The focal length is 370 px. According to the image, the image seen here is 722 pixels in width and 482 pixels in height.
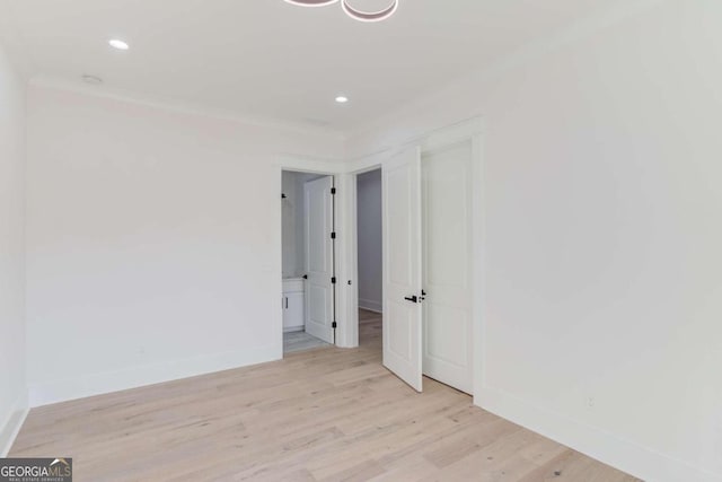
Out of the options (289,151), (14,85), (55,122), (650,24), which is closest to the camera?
(650,24)

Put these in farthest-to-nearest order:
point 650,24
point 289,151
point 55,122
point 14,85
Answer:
point 289,151, point 55,122, point 14,85, point 650,24

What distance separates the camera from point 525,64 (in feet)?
9.26

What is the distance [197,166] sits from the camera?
402 cm

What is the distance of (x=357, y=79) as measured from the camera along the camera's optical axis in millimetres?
3285

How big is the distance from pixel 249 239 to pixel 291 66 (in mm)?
2067

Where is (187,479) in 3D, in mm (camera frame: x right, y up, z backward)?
(-1044, -1435, -2232)

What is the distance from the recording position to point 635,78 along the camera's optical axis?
225cm

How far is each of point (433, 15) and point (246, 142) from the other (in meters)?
2.69

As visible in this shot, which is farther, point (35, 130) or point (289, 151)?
point (289, 151)

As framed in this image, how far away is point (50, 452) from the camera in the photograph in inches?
99.3

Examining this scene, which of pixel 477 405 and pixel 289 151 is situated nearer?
pixel 477 405

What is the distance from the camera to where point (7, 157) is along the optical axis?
260 cm

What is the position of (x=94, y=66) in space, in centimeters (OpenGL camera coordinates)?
(-217, 142, -301)

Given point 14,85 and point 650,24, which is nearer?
point 650,24

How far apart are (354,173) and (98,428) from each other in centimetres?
370

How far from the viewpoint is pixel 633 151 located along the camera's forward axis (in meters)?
2.26

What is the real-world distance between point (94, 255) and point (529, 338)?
12.8 feet

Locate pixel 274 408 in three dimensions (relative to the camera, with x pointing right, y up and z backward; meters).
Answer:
(-0.75, -1.44, -3.20)

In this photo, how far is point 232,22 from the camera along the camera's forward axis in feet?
7.87

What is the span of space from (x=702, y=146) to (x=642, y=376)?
4.44 ft

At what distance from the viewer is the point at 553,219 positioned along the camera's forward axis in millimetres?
2654

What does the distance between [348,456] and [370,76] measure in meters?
2.97
